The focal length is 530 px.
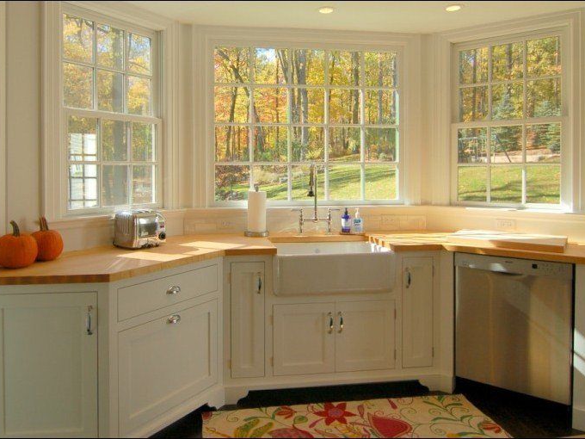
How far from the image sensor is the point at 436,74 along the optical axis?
12.3 feet

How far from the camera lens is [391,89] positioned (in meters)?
3.83

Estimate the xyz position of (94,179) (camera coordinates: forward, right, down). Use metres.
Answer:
(3.07, -1.15, -0.23)

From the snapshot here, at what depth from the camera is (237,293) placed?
2941 mm

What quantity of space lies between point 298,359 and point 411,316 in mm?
714

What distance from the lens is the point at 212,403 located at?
9.44 ft

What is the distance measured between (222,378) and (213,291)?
511 mm

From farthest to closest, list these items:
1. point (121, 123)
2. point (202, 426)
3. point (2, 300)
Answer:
1. point (121, 123)
2. point (202, 426)
3. point (2, 300)

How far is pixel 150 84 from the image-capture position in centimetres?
341

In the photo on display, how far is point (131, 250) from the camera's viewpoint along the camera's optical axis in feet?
9.51

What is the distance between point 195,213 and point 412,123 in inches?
65.3

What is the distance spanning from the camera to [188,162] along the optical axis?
3547 millimetres

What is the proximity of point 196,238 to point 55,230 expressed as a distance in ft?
2.74

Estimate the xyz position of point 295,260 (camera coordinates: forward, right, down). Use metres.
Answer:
(2.93, 0.02, 0.23)

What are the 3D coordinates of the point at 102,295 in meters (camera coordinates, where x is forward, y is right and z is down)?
(2.26, -0.81, 0.32)

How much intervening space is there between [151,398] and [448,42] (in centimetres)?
298

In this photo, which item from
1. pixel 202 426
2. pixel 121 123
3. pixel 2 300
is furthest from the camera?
pixel 121 123

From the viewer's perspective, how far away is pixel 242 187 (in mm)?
3700

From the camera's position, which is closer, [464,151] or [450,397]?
[450,397]

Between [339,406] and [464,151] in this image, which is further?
[464,151]

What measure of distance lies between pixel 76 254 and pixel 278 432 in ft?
4.55

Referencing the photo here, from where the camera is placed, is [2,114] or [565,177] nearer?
[2,114]

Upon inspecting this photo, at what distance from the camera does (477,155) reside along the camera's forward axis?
12.2 feet
